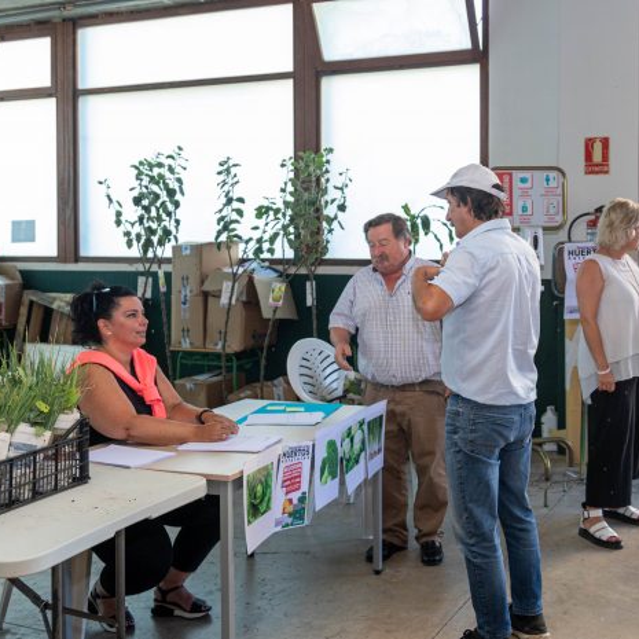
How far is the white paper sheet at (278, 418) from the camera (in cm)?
345.7
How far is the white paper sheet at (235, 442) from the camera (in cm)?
292.8
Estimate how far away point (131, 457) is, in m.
2.791
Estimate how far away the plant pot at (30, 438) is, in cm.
226.4
